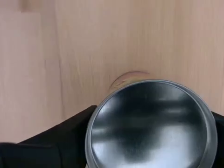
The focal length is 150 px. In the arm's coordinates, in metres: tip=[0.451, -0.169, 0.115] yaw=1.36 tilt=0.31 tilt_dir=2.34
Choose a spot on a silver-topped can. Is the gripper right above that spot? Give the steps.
Silver-topped can: at (151, 122)
Spot straight below the gripper: (146, 111)
Error right in the image: about -0.004 m
Error up in the image: about 0.000 m
Image right, in the arm's axes = (cos(yaw), sin(yaw)) = (cos(1.36), sin(1.36)) = (0.209, 0.978)
Image up, in the arm's axes = (-sin(yaw), cos(yaw)) = (-0.978, 0.209)
Move = error right * image right + error up * image up = -0.004 * (0.209, 0.978) + 0.000 * (-0.978, 0.209) = (-0.001, -0.004) m
Target = tip + move = (0.451, -0.169) + (-0.001, -0.004) = (0.450, -0.173) m
Length of the move = sqrt((-0.001)^2 + (-0.004)^2) = 0.004 m
Lined up (within 0.02 m)? 0.004 < 0.02, so yes
